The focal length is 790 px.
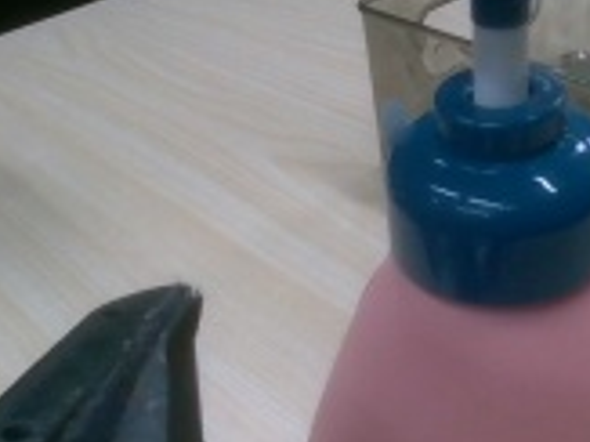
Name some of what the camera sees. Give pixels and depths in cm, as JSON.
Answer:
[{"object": "bottle", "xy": [501, 440], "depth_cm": 12.3}]

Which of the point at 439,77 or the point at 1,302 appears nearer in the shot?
the point at 439,77

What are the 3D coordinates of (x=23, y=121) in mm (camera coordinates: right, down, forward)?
(-147, -54, 463)

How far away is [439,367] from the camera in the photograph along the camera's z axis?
126mm

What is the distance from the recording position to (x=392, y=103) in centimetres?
33.6

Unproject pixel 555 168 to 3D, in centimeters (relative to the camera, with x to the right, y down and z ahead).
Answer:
(3.8, -0.8, 11.2)

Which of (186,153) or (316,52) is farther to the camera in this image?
(316,52)

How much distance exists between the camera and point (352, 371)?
0.467ft

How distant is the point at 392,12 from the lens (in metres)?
0.334

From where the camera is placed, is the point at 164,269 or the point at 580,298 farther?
the point at 164,269

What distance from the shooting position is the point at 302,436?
0.248m

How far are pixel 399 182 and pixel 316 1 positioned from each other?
0.452 m

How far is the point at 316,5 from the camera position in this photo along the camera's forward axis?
0.541 metres

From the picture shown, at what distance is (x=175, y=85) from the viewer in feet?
1.546

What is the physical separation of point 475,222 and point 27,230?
29.8 cm

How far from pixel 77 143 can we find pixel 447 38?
0.733 feet

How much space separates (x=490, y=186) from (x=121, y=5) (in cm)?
52.8

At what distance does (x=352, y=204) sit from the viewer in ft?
1.136
